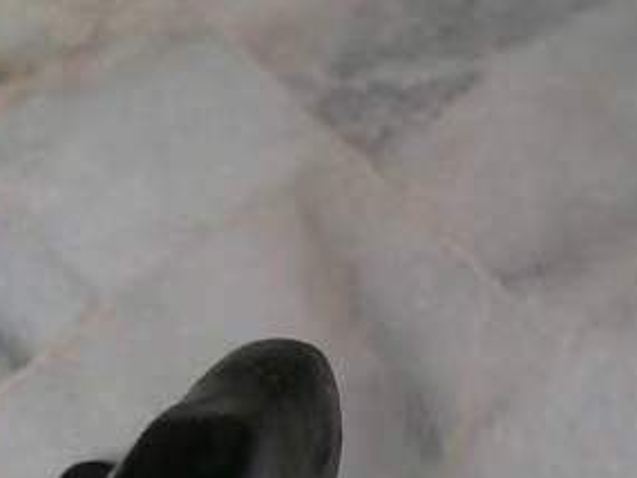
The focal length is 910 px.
Seen from the camera, the point at [347, 318] lies at a depth of 27.9 in.
Along the camera's viewing axis, the point at [83, 349] is 29.7 in out.
Along the camera's viewing axis, the point at [535, 385] is 25.8 in out.
The point at [358, 12] appears at a camera distance of 31.2 in.
Of the point at [492, 228] and the point at [41, 161], the shallower in depth is the point at [492, 228].
Seen from the camera, the point at [48, 83] lies at a depth of 33.3 in.
